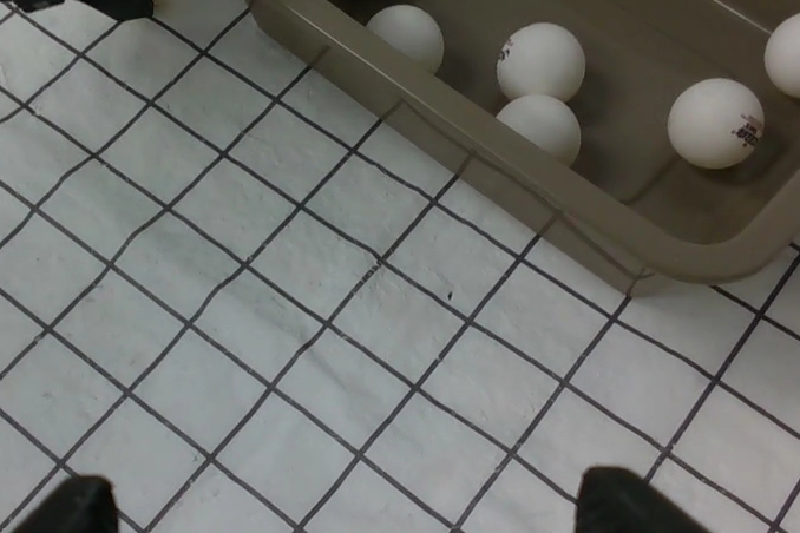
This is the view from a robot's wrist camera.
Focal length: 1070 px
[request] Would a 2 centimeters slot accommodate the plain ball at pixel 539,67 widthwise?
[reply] No
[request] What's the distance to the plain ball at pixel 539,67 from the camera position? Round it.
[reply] Along the camera's viewing axis, the plain ball at pixel 539,67 is 50 centimeters out.
